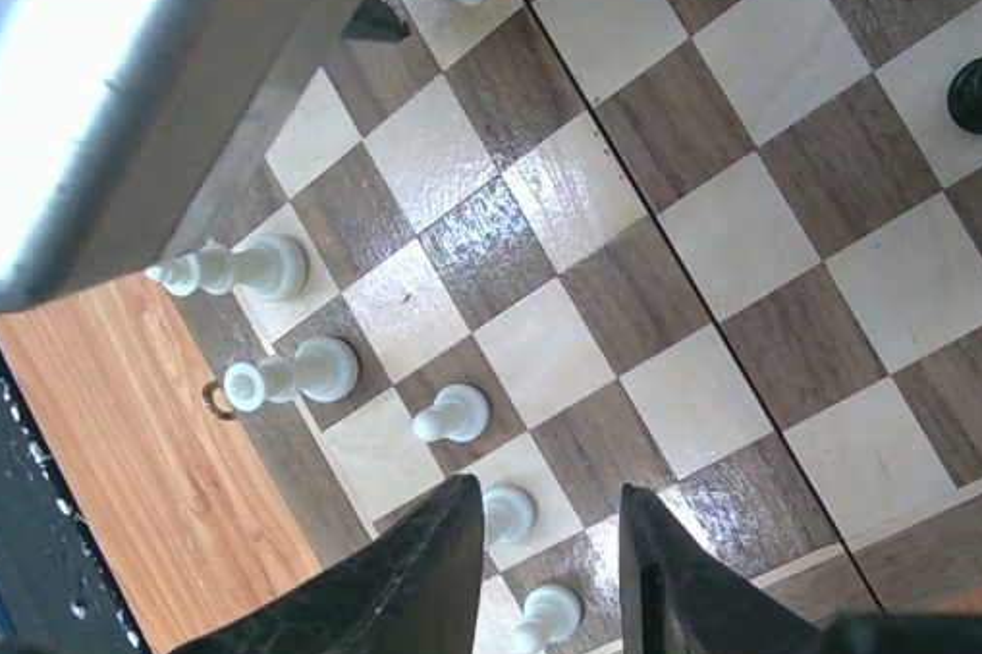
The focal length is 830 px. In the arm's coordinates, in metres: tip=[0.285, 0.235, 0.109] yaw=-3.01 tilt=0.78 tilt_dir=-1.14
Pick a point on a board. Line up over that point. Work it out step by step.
Board: at (647, 209)
Spot straight below the gripper: (635, 432)
Error right in the image ~ 0.003 m
Error up in the image ~ 0.056 m
Image right, in the arm's axes = (cos(yaw), sin(yaw)) = (cos(-3.01), sin(-3.01)) = (-0.991, -0.131)
Image up, in the arm's axes = (-sin(yaw), cos(yaw)) = (0.131, -0.991)
Move = error right * image right + error up * image up = 0.003 * (-0.991, -0.131) + 0.056 * (0.131, -0.991) = (0.004, -0.056) m
Target = tip + move = (0.285, 0.235) + (0.004, -0.056) = (0.289, 0.179) m
Distance to move = sqrt(0.004**2 + (-0.056)**2) = 0.056 m
Lined up to begin with (within 0.02 m)? 0.056 >= 0.02, so no
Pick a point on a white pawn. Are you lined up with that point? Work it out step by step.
White pawn: at (319, 375)
Spot straight below the gripper: (635, 432)
Error right in the image ~ -0.089 m
Error up in the image ~ 0.014 m
Image right, in the arm's axes = (cos(yaw), sin(yaw)) = (cos(-3.01), sin(-3.01)) = (-0.991, -0.131)
Image up, in the arm's axes = (-sin(yaw), cos(yaw)) = (0.131, -0.991)
Move = error right * image right + error up * image up = -0.089 * (-0.991, -0.131) + 0.014 * (0.131, -0.991) = (0.090, -0.002) m
Target = tip + move = (0.285, 0.235) + (0.090, -0.002) = (0.375, 0.233) m
Distance to move = sqrt(0.090**2 + (-0.002)**2) = 0.090 m
Lined up (within 0.02 m)? 0.090 >= 0.02, so no
